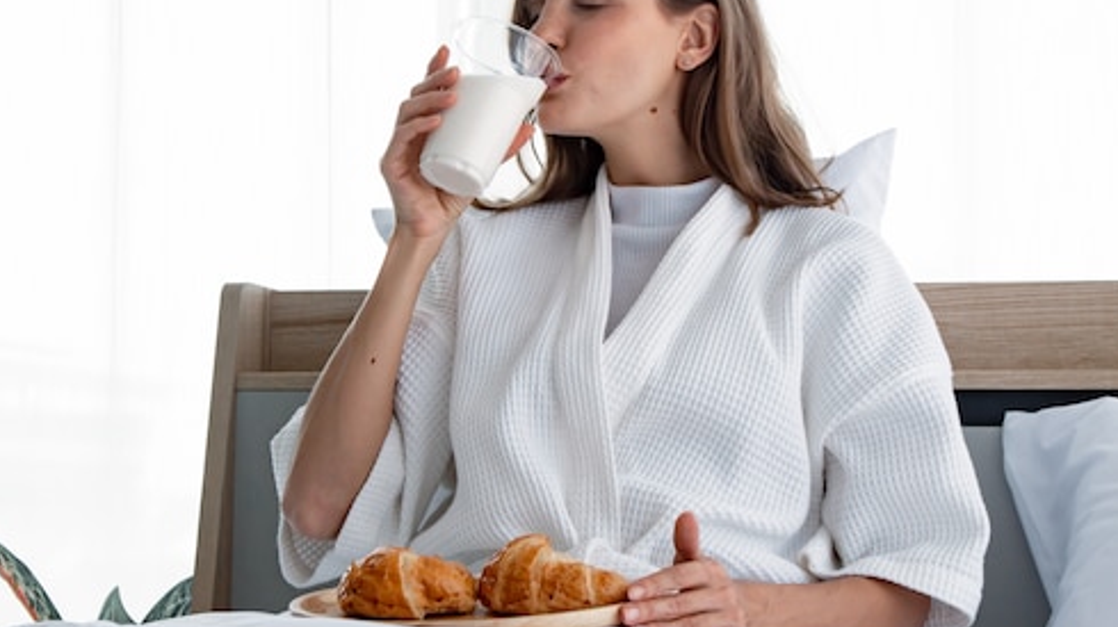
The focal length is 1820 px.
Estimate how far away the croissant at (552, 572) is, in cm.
139.4
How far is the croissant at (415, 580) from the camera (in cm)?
141.8
